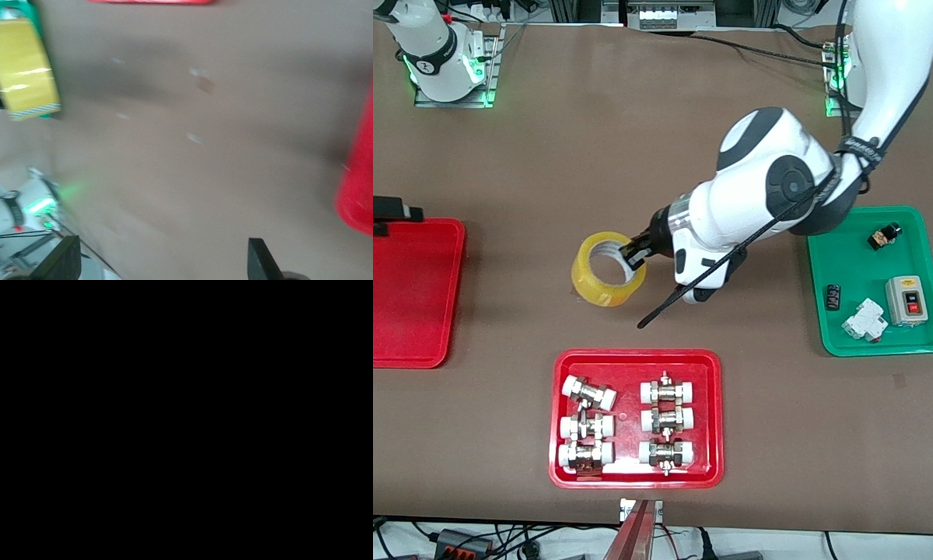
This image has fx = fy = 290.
Question: Which has more distance from the camera: point <123, 88> or point <305, 92>?
Answer: Looks like point <123, 88>.

Question: Which has more distance from the camera: point <167, 201> or point <39, 205>?
Answer: Looks like point <39, 205>.

Question: Which has more distance from the camera: point <116, 45> or point <167, 225>?
Answer: Looks like point <167, 225>.

Question: Find the distance between point <82, 27> and the camera.
Answer: Around 65.6 cm.

Question: Estimate the real-world distance between point <116, 45> and point <167, 225>.
Answer: I'd say 44.5 cm.

